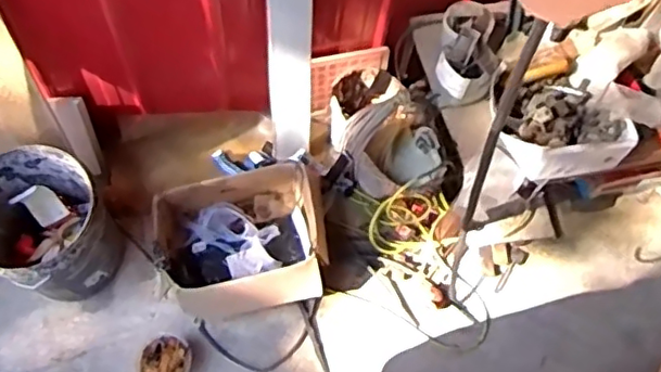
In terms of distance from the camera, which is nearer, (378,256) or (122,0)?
(122,0)

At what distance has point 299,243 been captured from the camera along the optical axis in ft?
5.79

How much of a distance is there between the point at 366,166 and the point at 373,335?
0.46 meters

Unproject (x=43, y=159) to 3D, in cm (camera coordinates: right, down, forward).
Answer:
(-70.0, -6.3, 155.4)

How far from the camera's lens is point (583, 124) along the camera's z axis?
1518mm

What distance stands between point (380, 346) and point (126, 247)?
760 millimetres

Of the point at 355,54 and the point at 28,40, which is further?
the point at 355,54

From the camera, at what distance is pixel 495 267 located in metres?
1.83

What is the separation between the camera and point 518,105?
5.105ft

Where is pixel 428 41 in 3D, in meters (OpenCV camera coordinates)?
(0.248, -0.368, 1.669)

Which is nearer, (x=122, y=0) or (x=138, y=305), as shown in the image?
(x=122, y=0)

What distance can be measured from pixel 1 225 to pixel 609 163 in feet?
4.75

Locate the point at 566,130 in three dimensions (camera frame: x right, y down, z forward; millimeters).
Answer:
(517, -122, 1462)

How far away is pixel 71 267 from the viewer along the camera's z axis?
1.50m

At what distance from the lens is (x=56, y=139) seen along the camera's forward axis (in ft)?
5.40

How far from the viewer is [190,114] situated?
189.6 cm

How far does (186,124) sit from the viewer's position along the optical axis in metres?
1.90

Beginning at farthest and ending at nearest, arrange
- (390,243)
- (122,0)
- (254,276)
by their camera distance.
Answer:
(390,243), (254,276), (122,0)

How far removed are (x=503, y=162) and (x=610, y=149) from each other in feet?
0.75

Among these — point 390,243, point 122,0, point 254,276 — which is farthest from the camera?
point 390,243

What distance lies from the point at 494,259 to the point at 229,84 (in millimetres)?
893

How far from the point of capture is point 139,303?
5.715 feet

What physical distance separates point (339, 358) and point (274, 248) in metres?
0.33
